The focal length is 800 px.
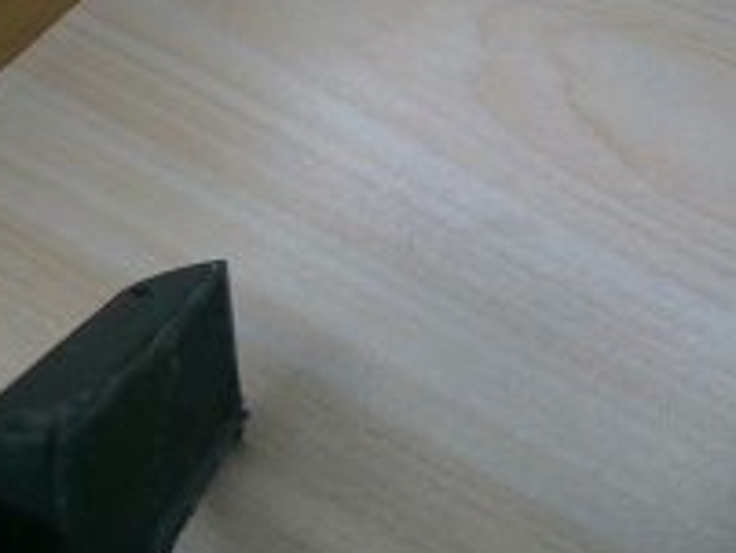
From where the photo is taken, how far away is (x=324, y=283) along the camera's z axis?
11.0cm

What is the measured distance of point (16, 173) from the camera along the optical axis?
4.92 inches

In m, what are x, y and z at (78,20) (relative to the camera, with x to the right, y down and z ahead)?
(-0.047, -0.043, 0.139)

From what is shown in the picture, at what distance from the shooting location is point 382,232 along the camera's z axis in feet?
0.368

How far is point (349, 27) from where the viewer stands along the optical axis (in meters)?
0.131

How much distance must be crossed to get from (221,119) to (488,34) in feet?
0.145

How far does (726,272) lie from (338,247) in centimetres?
5.3

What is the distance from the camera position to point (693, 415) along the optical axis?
95 millimetres

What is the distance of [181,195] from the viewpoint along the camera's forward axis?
4.70 inches

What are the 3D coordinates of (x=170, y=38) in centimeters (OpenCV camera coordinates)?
(-3.1, -3.9, 13.4)

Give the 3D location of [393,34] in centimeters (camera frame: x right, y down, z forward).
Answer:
(0.4, -3.9, 12.9)

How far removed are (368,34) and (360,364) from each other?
5.7cm

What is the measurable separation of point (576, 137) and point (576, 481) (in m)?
0.051

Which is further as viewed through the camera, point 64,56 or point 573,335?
point 64,56

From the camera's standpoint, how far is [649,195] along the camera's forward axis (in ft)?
0.360

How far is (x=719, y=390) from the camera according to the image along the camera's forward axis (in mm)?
95

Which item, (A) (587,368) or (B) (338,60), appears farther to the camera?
(B) (338,60)

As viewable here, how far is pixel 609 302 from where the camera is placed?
10.3cm

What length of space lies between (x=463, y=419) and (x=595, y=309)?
0.90 inches
